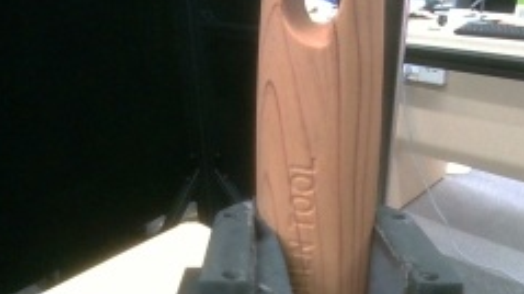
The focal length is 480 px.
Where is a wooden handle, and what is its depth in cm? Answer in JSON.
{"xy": [319, 123], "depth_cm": 9.1}
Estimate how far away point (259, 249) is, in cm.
9.8
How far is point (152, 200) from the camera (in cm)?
149.0
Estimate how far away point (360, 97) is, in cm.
8.9
